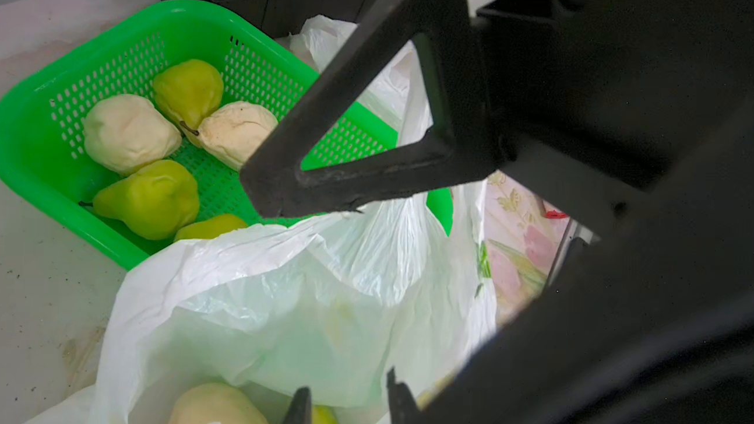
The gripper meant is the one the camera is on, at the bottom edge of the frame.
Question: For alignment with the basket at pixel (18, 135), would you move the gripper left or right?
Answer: left

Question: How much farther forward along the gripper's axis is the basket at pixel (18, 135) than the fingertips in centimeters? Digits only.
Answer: 22.8

